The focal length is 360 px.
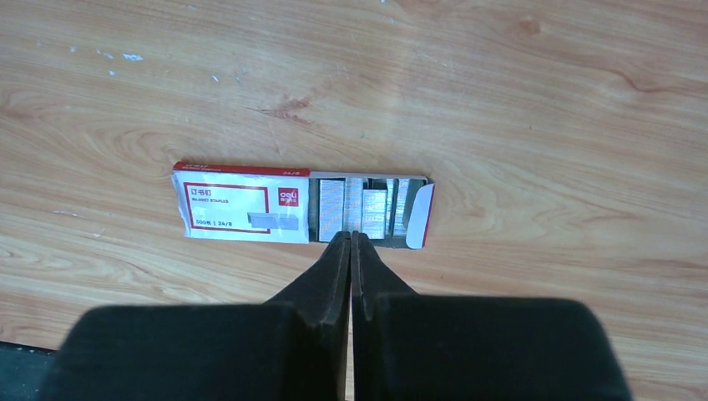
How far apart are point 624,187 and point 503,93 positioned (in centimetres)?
8.4

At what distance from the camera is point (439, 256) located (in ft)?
0.669

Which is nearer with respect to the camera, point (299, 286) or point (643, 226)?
point (299, 286)

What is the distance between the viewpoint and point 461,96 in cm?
16.5

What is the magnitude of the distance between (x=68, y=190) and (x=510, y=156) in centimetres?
23.5

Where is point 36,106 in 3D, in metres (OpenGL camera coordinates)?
(-0.154, 0.045, -0.174)

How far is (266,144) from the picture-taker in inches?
7.02

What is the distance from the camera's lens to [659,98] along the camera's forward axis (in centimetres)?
16.2

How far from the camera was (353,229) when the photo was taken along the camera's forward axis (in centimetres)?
18.8

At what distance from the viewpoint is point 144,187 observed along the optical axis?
0.191 meters

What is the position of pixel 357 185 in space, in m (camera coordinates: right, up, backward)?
(0.004, 0.007, -0.179)

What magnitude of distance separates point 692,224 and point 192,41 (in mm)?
268

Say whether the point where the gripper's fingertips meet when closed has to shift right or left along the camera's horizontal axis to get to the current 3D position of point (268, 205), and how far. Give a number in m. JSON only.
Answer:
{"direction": "left", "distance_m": 0.035}

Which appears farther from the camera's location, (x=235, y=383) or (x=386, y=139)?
(x=386, y=139)

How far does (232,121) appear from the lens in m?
0.174

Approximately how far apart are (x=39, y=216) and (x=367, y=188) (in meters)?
0.188

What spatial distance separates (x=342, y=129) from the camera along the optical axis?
0.570 feet

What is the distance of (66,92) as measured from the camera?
170 millimetres

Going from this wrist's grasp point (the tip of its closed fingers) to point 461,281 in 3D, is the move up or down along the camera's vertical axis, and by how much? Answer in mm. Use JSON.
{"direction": "down", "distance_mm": 31}

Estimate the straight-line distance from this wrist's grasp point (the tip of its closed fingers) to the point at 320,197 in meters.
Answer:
0.037

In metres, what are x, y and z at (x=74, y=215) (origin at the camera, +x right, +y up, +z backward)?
(-0.156, -0.009, -0.200)

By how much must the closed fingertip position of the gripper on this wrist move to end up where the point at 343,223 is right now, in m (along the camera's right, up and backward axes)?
(0.002, 0.005, -0.037)

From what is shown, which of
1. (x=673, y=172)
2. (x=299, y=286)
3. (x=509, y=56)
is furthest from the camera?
(x=673, y=172)

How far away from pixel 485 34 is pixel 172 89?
14.4 cm

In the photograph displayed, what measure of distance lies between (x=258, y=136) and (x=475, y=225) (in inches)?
4.85

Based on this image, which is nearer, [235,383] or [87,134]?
[235,383]

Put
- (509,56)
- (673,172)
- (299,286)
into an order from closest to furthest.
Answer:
(299,286) < (509,56) < (673,172)
